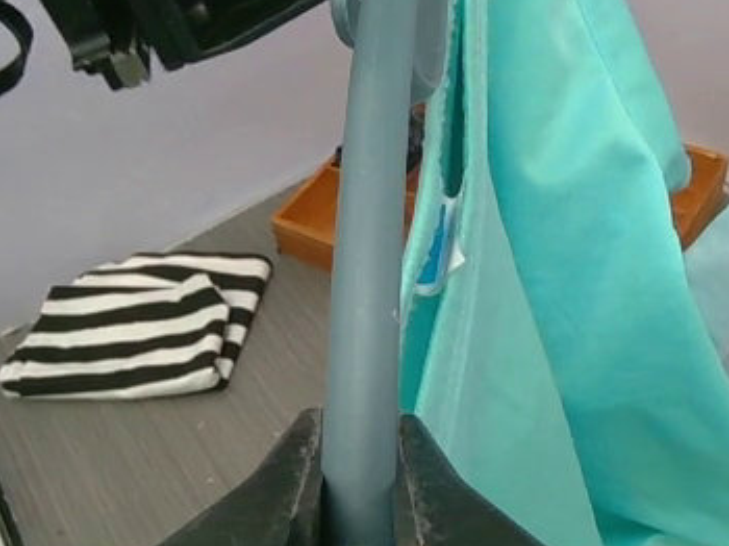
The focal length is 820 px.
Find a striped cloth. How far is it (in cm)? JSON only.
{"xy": [146, 326], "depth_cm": 76.1}
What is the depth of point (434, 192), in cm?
17.1
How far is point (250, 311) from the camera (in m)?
0.762
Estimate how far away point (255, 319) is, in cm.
76.8
